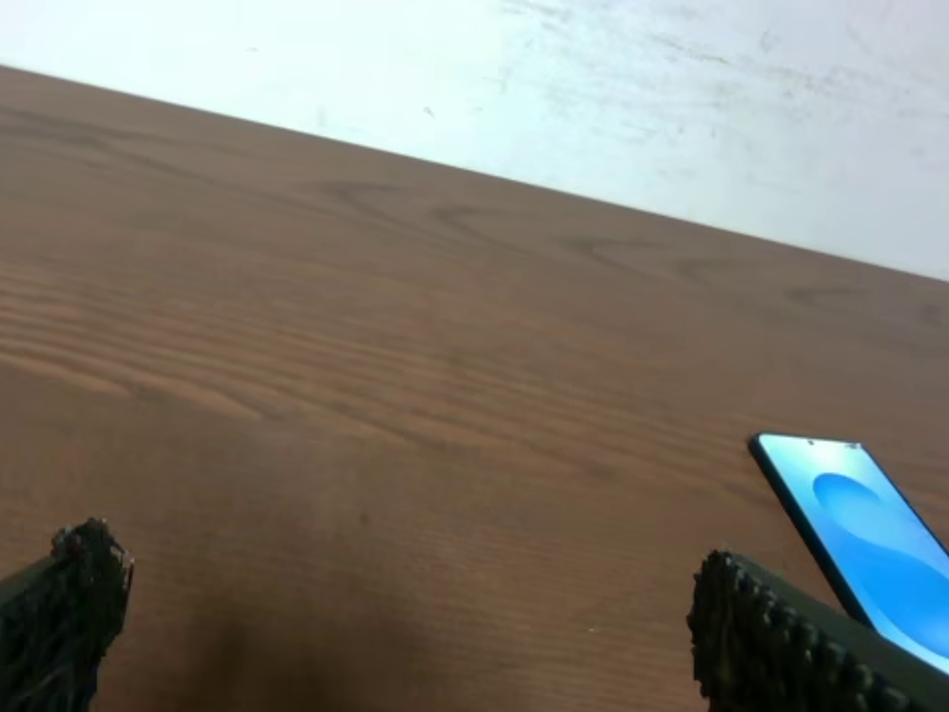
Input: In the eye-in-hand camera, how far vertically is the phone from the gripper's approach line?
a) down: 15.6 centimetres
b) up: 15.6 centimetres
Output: a
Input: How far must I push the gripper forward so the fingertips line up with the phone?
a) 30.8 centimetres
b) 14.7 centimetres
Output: b
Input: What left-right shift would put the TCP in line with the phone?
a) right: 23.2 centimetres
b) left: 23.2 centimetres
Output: a
